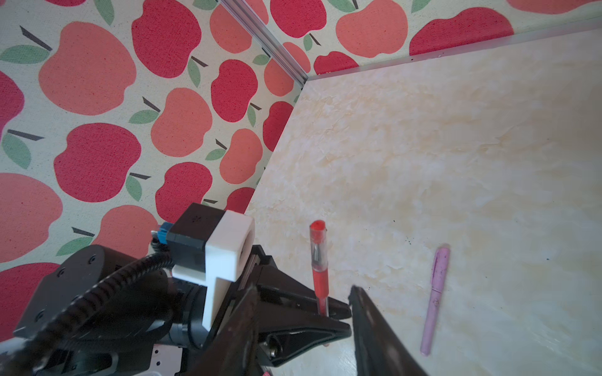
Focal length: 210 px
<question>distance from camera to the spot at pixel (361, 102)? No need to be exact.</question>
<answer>55 cm.</answer>
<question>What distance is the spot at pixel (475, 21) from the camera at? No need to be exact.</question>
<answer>39 cm.</answer>
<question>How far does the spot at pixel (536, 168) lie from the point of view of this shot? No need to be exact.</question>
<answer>28 cm.</answer>
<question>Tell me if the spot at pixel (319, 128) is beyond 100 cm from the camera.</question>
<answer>No.</answer>
